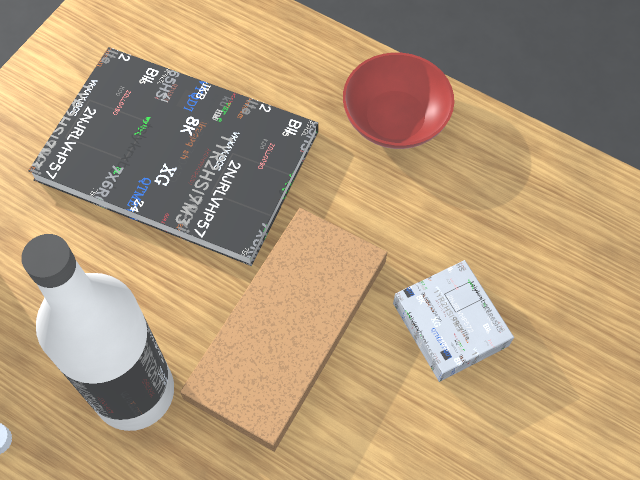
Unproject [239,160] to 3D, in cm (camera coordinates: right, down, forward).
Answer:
(-8.2, -8.1, 91.5)

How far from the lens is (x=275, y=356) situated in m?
0.82

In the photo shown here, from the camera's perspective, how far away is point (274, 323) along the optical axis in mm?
831

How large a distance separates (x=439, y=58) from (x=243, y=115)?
40.76 inches

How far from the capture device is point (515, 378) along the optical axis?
83.8cm

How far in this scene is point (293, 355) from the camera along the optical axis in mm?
818

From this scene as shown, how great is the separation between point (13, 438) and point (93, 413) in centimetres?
7.4

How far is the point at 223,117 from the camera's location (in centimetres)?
93.8

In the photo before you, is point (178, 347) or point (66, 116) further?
point (66, 116)

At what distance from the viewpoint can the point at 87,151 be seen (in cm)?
91.9

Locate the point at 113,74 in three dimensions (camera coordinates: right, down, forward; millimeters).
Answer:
(-222, -178, 960)

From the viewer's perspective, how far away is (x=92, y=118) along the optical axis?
93.6 cm

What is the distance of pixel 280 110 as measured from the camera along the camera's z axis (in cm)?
94.2

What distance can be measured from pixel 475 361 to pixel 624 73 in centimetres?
123.8

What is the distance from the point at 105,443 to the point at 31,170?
29.1 cm

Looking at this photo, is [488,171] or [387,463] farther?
[488,171]
